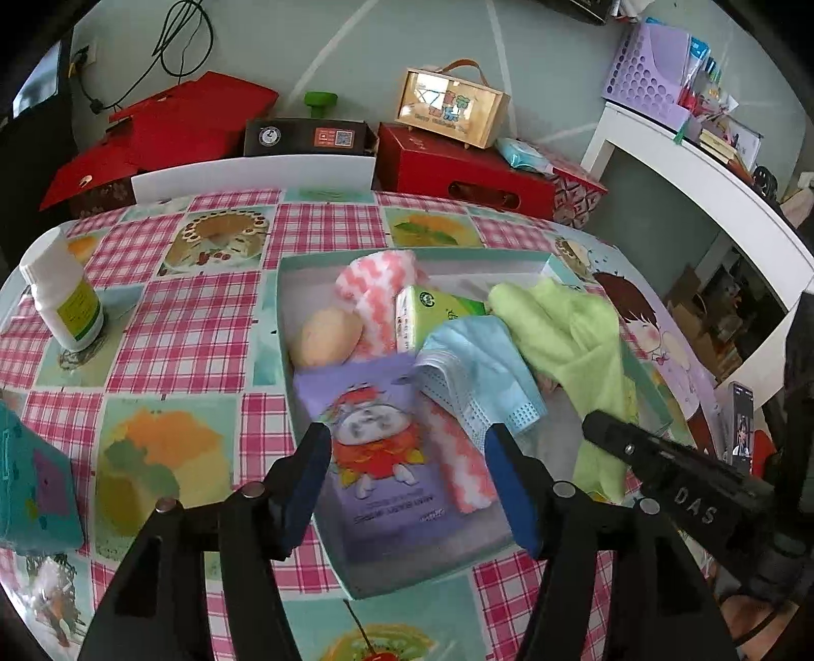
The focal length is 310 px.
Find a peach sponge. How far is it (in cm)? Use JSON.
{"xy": [326, 339], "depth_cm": 18.0}
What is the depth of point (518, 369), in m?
0.17
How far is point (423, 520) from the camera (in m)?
0.13
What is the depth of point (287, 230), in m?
0.30
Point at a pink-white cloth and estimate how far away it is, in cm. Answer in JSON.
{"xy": [377, 290], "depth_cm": 20.5}
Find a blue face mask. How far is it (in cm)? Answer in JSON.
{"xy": [477, 376], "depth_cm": 16.9}
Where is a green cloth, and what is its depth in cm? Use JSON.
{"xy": [570, 331], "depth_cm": 18.7}
